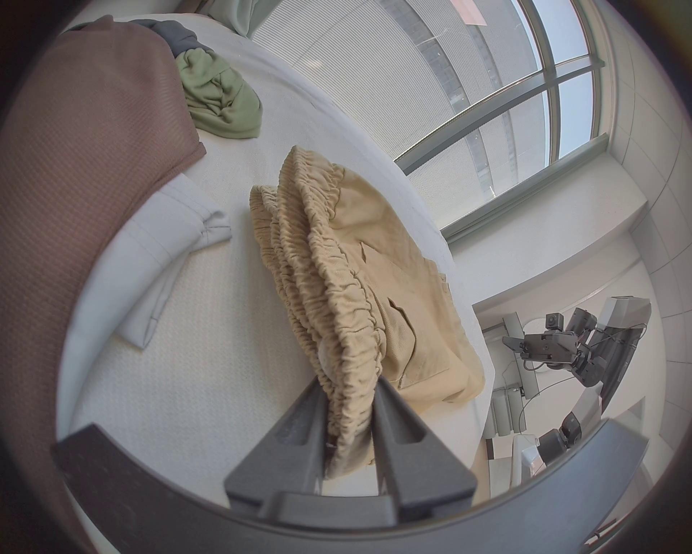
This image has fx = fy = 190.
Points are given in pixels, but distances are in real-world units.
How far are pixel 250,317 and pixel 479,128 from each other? 177.8cm
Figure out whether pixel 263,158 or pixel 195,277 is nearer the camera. pixel 195,277
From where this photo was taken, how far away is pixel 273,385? 8.6cm
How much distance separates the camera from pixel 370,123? 103.1cm
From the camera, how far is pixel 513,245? 148.8cm
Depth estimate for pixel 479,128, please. 96.8cm
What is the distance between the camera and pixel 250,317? 9.4cm
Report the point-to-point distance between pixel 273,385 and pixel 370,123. 145.5cm
